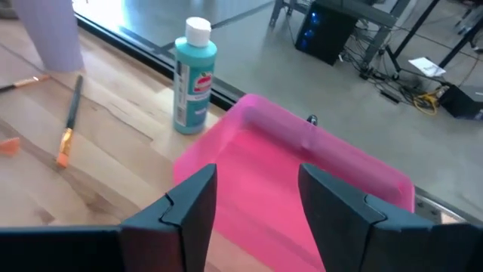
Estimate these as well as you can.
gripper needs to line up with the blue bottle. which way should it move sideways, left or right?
left
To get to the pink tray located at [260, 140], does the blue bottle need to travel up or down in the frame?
down
